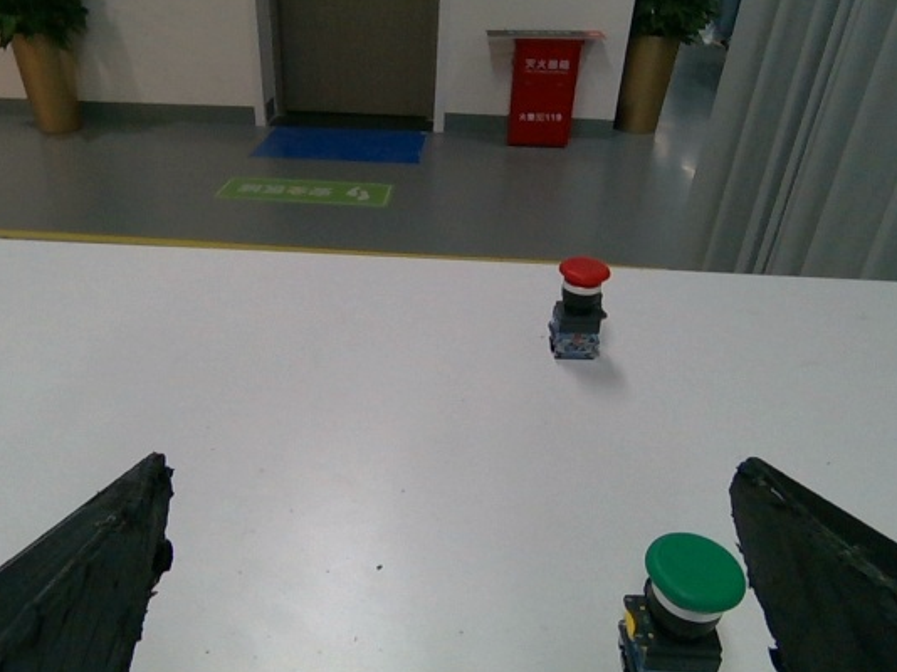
In the camera image, which side of the red button at (582, 271), right or left, is the one nearer the gripper? Return JSON.

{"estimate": "left"}

Suppose a lens blur is added that grows stronger with distance from the camera. Which of the red button at (582, 271) or the green button at (697, 577) would be more blurred? Return JSON.

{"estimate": "the red button"}

If the photo were a map with north at the top, would the green button at (697, 577) be north of the red button at (582, 271)? Return JSON.

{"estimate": "no"}

